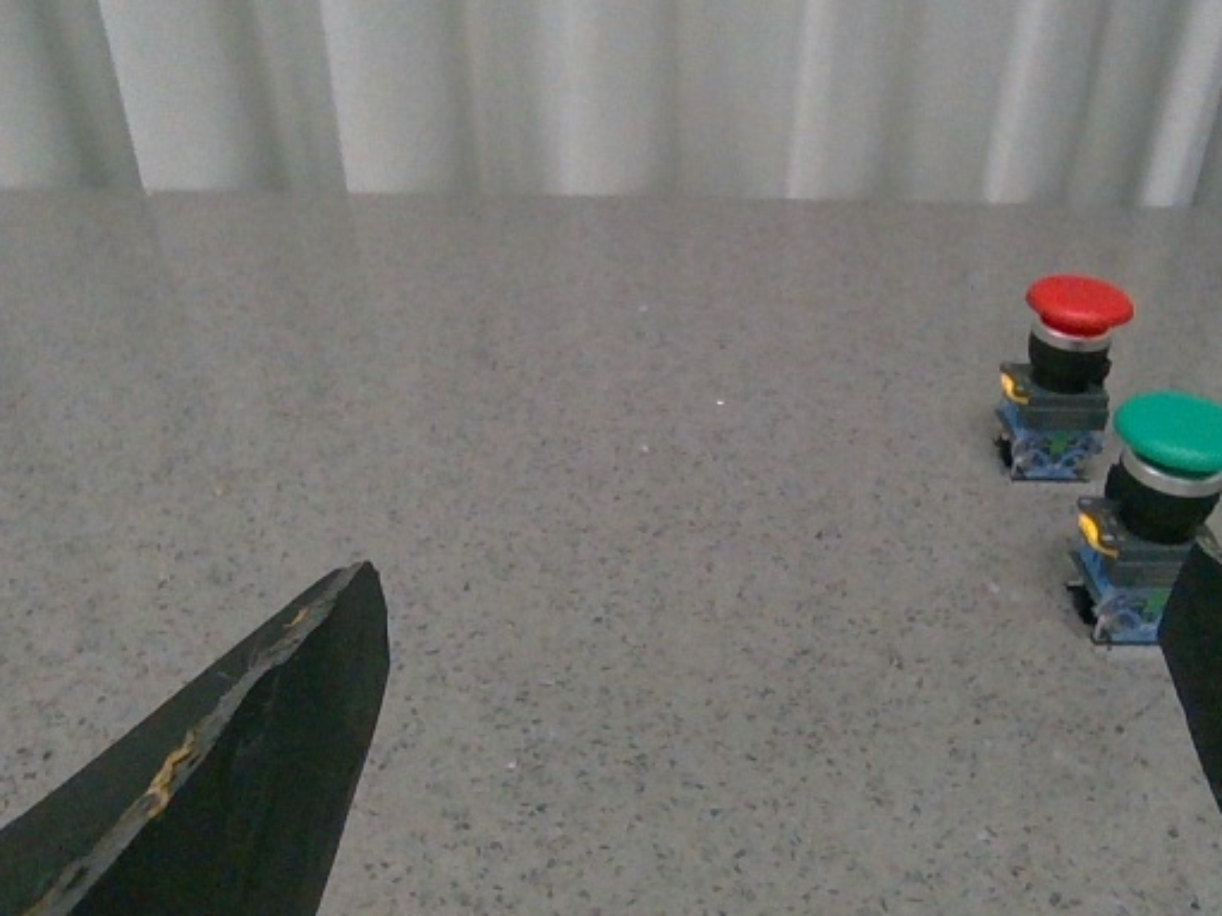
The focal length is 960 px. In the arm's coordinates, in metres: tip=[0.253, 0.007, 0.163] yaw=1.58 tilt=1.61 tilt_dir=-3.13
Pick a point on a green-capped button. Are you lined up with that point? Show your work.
Green-capped button: at (1161, 513)
Going straight down, the gripper lands: below the image
Offset right in the image ≈ 0.136 m
Offset up in the image ≈ 0.149 m
Image right, in the arm's axes = (cos(yaw), sin(yaw)) = (cos(1.58), sin(1.58)) = (-0.009, 1.000)
Image up, in the arm's axes = (-sin(yaw), cos(yaw)) = (-1.000, -0.009)
Move = offset right × image right + offset up × image up = 0.136 × (-0.009, 1.000) + 0.149 × (-1.000, -0.009) = (-0.150, 0.135) m
Target = tip + move = (0.253, 0.007) + (-0.150, 0.135) = (0.103, 0.142) m
Length of the move = √((-0.150)² + 0.135²) = 0.202 m
Lined up (within 0.02 m)? 0.202 ≥ 0.02, so no
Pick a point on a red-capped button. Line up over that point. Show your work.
Red-capped button: at (1065, 374)
Going straight down, the gripper lands: below the image
Offset right in the image ≈ 0.142 m
Offset up in the image ≈ 0.241 m
Image right, in the arm's axes = (cos(yaw), sin(yaw)) = (cos(1.58), sin(1.58)) = (-0.009, 1.000)
Image up, in the arm's axes = (-sin(yaw), cos(yaw)) = (-1.000, -0.009)
Move = offset right × image right + offset up × image up = 0.142 × (-0.009, 1.000) + 0.241 × (-1.000, -0.009) = (-0.242, 0.140) m
Target = tip + move = (0.253, 0.007) + (-0.242, 0.140) = (0.011, 0.147) m
Length of the move = √((-0.242)² + 0.140²) = 0.280 m
Lined up to begin with (within 0.02 m)? 0.280 ≥ 0.02, so no
